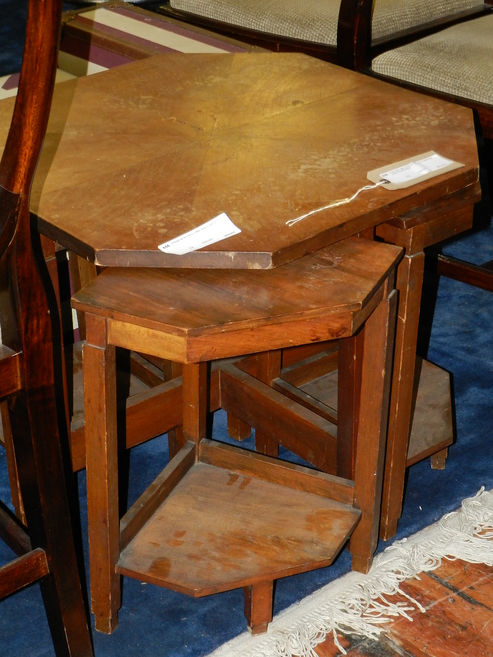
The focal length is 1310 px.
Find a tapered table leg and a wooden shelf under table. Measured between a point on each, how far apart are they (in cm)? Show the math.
Tapered table leg: at (101, 474), depth ~ 146.8 cm
Wooden shelf under table: at (232, 521), depth ~ 157.6 cm
Difference in the image plane ~ 16.1 cm
Depth difference = 157.6 - 146.8 = 10.8 cm
Distance = sqrt(difference in the image plane**2 + depth difference**2) = sqrt(16.1**2 + 10.8**2) = 19.4 cm
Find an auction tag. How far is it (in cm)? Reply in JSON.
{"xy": [413, 170], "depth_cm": 153.4}
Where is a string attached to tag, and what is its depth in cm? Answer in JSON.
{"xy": [337, 201], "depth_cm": 146.3}
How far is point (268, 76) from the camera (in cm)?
182.6
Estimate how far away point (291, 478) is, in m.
1.624
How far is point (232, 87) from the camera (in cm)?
178.7
